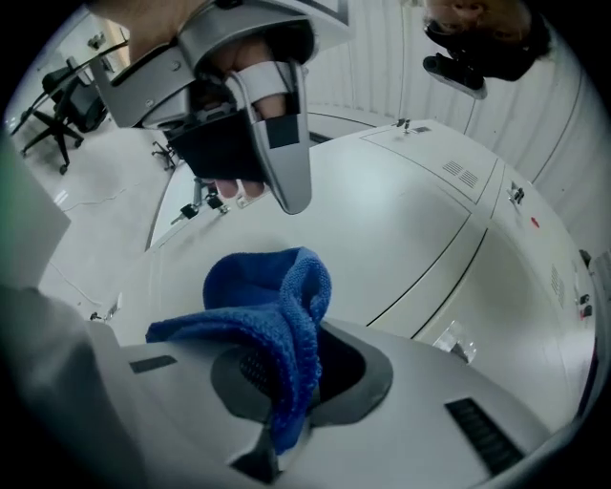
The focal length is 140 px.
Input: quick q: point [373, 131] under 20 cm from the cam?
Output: no
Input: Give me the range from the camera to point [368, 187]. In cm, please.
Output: 17.7 cm
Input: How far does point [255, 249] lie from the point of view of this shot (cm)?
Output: 15.6 cm
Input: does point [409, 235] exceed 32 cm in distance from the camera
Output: no
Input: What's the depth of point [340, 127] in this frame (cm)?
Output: 162.7 cm
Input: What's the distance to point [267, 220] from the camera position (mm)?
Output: 176 mm
